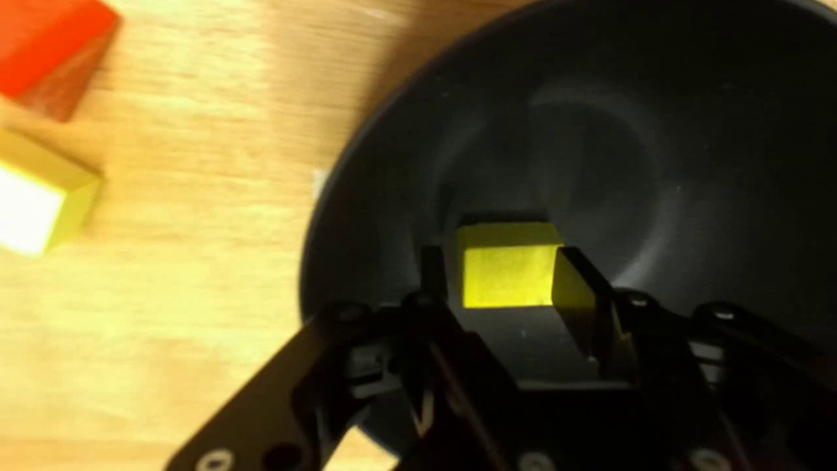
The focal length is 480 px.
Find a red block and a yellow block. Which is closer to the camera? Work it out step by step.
Red block: pixel (56, 31), depth ≈ 13.6 cm
Yellow block: pixel (507, 249), depth ≈ 17.0 cm
Compare the depths: 13.6 < 17.0
Answer: red block
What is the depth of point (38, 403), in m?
0.235
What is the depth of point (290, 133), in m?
0.174
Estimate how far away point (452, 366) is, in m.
0.091
